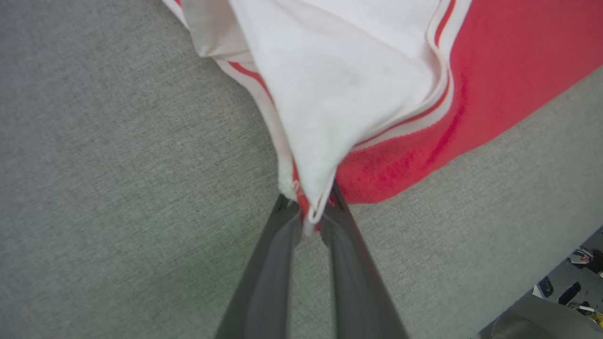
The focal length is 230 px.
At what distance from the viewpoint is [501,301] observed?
5.63 inches

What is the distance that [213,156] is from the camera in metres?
0.113

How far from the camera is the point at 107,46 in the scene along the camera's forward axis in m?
0.108

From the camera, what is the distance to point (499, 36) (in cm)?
13.0

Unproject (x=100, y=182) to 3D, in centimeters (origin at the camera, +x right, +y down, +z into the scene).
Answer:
(-9.6, 1.0, 10.7)

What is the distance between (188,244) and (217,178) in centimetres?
3.6

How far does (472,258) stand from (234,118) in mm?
164

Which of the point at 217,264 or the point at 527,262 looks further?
the point at 527,262

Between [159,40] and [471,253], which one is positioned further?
[471,253]

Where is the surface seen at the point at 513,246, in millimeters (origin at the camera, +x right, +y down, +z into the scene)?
(139, 56, 144)

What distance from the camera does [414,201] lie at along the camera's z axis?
0.422ft

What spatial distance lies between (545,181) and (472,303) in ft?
0.309

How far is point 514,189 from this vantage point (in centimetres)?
14.0

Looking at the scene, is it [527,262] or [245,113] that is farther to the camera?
[527,262]

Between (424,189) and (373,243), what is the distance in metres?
0.042

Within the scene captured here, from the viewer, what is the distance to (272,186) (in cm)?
11.6

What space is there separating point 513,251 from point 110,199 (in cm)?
23.8

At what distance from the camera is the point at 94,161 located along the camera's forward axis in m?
0.106

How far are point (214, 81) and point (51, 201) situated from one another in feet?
0.322

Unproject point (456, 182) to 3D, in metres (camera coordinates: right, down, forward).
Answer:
(0.091, 0.012, 0.132)

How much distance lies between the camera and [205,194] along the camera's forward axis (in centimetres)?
11.2
